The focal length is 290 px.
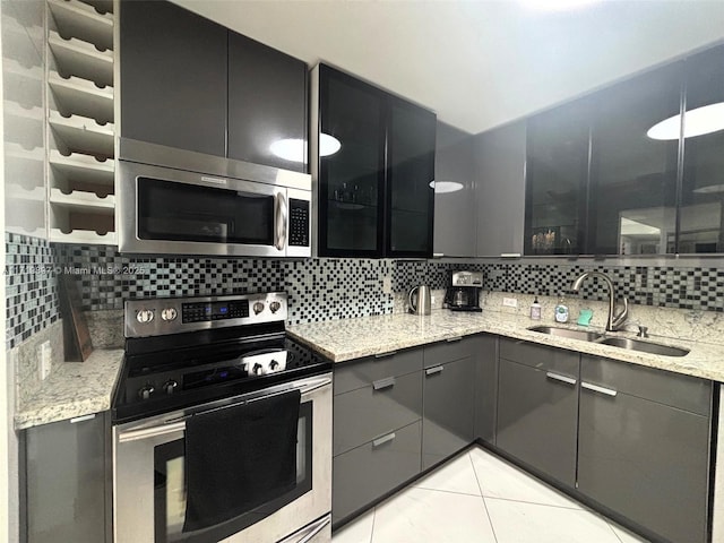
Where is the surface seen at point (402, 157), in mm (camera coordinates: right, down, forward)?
(243, -689, 1782)

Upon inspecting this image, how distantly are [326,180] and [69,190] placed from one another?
1040mm

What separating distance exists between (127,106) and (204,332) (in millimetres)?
940

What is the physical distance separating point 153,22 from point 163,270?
96 centimetres

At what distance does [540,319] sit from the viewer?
6.94ft

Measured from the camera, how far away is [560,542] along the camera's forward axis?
1.31 metres

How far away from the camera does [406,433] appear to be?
1.51 meters

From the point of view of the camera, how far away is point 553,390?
1556mm

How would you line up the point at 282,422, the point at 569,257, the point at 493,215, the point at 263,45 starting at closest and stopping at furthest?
the point at 282,422, the point at 263,45, the point at 569,257, the point at 493,215

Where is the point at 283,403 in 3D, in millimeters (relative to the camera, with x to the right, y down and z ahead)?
(-285, 477, 1064)

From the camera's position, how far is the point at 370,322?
1877 mm

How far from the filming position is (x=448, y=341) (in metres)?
1.68

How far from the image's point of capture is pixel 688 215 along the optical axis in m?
1.32

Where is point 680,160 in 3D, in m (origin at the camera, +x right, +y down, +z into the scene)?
(1.46, -0.51, 1.34)

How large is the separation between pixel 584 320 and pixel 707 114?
46.4 inches

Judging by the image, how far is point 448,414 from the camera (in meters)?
1.72

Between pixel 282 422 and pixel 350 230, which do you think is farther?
pixel 350 230

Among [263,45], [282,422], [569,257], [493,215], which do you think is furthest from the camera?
[493,215]

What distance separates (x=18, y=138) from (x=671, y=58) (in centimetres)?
246

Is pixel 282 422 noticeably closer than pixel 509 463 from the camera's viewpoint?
Yes

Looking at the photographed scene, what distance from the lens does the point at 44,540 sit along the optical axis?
80cm

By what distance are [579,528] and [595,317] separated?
3.79ft

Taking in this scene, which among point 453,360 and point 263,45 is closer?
point 263,45
